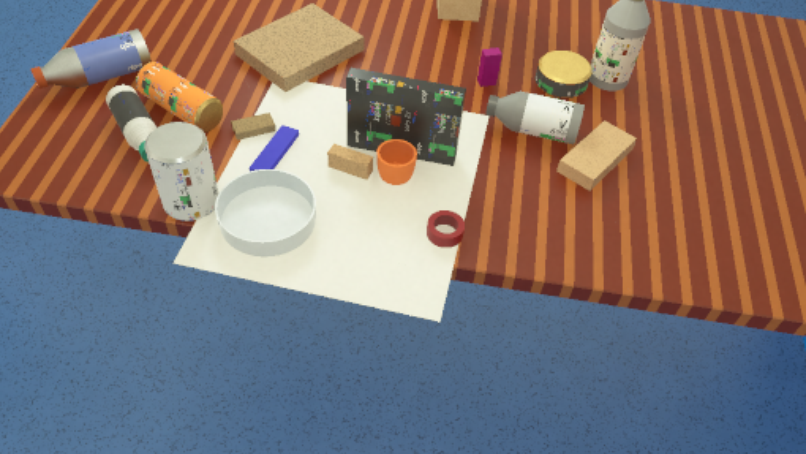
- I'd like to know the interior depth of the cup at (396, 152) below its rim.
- about 3.7 centimeters
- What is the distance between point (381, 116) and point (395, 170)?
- about 7.9 centimeters
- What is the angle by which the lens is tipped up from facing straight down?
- about 41 deg
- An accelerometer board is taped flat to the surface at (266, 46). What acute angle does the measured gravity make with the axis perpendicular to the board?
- about 0 deg
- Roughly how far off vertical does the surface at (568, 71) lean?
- about 89 deg
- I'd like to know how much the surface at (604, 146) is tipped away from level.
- about 0 deg
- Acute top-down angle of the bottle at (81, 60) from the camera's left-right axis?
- about 31 deg
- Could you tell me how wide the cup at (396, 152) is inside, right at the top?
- about 4.8 centimeters
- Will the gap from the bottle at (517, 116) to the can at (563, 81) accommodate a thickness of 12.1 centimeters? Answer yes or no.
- no
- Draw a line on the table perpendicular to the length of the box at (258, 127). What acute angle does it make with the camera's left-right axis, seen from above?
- about 64 deg
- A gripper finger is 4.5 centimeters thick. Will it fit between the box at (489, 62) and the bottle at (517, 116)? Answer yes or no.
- yes
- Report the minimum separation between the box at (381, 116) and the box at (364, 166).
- about 3.0 centimeters
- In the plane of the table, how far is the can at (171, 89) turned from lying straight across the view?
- about 38 deg
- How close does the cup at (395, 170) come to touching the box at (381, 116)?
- about 0.8 centimeters
